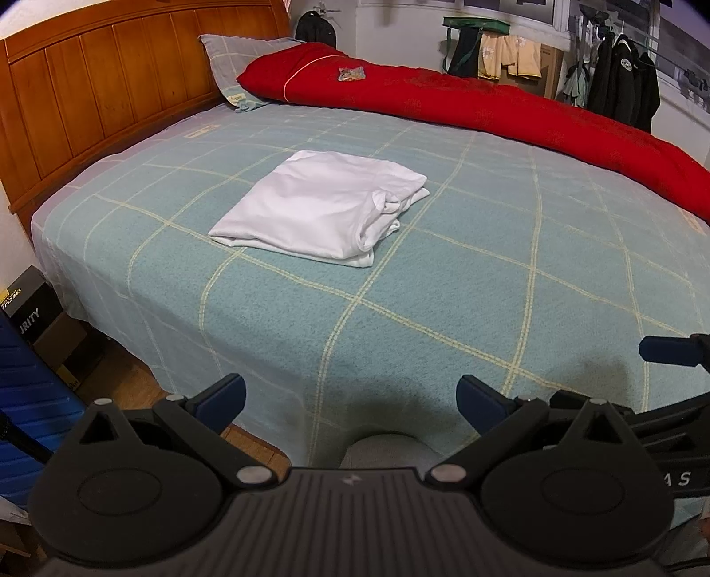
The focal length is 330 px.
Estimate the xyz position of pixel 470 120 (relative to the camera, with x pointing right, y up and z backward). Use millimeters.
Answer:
(290, 438, -684)

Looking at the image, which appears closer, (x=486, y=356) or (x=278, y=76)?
(x=486, y=356)

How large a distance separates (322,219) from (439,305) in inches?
5.20

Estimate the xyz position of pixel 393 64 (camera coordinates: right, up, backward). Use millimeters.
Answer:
(308, 1732, -1972)

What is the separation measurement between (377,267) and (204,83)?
99.1 centimetres

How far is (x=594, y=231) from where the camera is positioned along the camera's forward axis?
0.348m

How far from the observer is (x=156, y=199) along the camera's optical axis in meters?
0.383

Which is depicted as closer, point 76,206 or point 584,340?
point 584,340

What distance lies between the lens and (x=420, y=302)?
247mm

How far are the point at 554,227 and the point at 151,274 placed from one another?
1.525 feet

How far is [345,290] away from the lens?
256 millimetres

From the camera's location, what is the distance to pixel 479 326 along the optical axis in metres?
0.231

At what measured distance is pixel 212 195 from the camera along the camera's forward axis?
1.235 ft

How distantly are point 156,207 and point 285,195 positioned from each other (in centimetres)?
19.0

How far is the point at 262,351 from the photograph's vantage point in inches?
10.21

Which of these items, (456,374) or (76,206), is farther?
(76,206)

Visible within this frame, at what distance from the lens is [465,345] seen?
0.728 ft

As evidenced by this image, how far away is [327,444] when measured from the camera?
28.6 centimetres

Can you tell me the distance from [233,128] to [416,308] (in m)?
0.656

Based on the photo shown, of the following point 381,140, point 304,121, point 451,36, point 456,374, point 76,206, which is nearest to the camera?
point 456,374

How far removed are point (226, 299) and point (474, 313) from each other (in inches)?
7.98

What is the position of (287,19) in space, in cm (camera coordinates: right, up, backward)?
(-29.8, 128.4, -108.5)

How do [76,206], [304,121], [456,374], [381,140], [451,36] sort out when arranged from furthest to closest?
1. [451,36]
2. [304,121]
3. [381,140]
4. [76,206]
5. [456,374]
